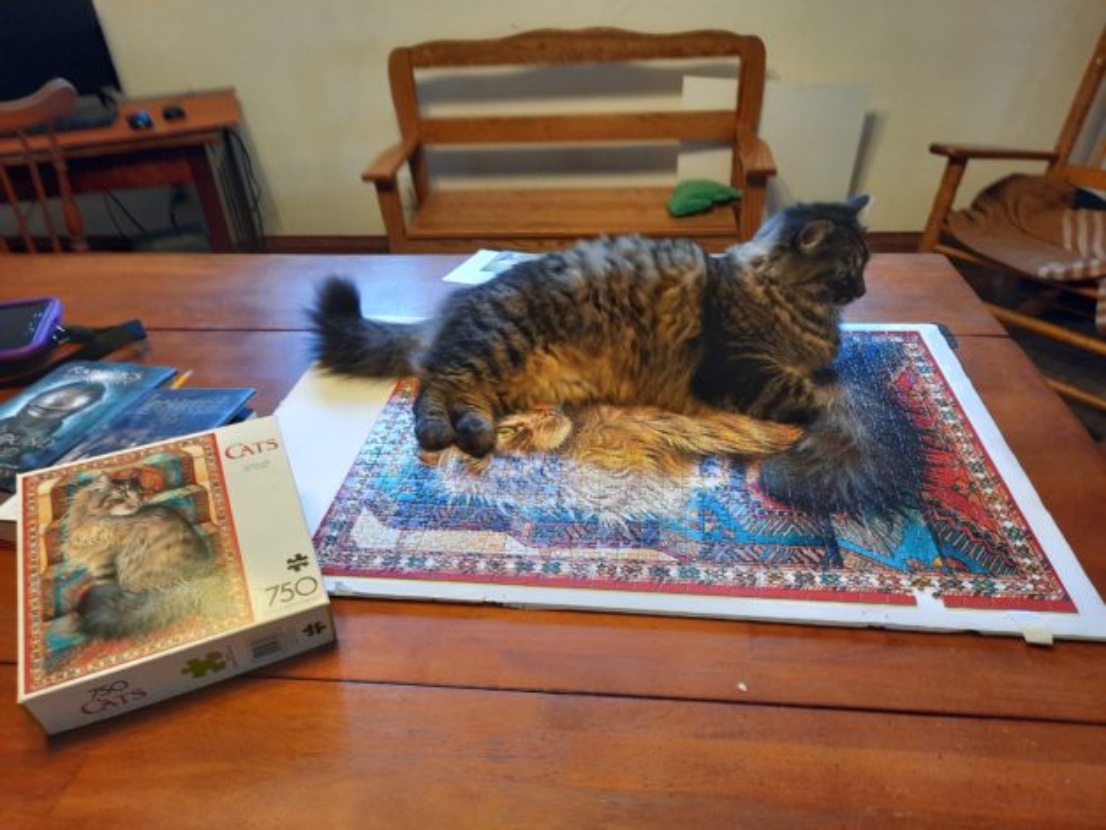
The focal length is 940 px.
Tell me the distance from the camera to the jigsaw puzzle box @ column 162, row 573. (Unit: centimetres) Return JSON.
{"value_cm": 70}
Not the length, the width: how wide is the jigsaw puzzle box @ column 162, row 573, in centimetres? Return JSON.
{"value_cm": 19}
